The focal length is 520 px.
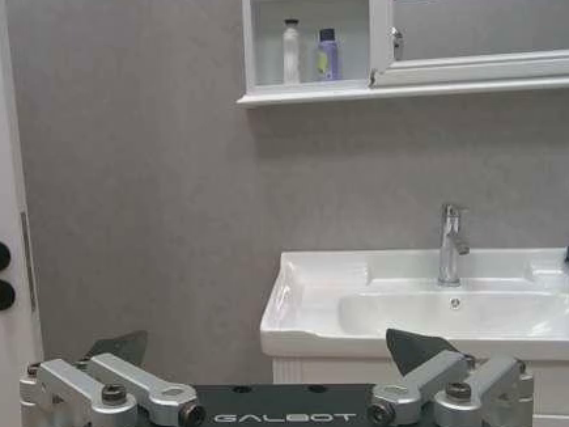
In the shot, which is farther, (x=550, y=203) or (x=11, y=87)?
(x=550, y=203)

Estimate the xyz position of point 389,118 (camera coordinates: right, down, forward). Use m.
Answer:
(0.241, -0.222, 1.225)

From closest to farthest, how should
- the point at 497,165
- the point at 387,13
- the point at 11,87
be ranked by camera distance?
the point at 11,87 → the point at 387,13 → the point at 497,165

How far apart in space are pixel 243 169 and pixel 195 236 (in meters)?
0.214

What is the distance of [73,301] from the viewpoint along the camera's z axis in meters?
1.361

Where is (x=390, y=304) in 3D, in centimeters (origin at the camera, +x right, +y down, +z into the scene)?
(23.2, 20.2, 115.6)

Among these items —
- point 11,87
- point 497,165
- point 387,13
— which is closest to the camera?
point 11,87

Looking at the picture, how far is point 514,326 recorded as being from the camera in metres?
1.133

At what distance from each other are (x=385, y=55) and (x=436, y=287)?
0.526 metres

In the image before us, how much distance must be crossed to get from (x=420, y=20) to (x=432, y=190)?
38.3 centimetres

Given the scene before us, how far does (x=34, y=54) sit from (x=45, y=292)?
0.635 metres

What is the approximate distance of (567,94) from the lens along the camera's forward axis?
3.898ft

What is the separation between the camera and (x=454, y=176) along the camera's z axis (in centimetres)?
123.6

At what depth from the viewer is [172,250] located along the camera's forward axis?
1.317 meters

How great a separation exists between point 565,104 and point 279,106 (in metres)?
0.641

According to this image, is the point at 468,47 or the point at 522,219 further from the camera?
the point at 522,219

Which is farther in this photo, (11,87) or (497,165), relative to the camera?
(497,165)

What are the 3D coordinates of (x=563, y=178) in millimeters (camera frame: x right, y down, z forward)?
(632, -79, 1220)

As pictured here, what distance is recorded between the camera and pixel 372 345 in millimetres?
850

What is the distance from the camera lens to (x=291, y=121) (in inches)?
48.93

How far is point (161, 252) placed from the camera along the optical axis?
132.0 centimetres

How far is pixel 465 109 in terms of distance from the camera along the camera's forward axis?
1210mm

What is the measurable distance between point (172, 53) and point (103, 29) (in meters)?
0.185
